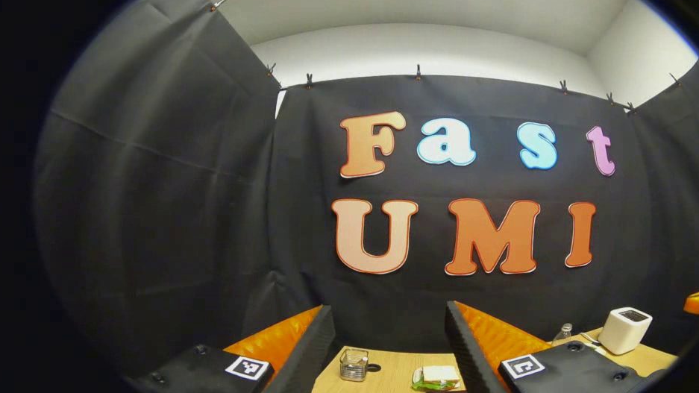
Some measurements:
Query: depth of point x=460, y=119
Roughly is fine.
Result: About 0.84 m
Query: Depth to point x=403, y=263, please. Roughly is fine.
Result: About 0.79 m
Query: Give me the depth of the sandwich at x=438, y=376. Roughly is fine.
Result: About 0.44 m
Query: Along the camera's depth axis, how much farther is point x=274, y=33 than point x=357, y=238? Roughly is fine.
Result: About 0.72 m
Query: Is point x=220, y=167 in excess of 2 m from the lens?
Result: No
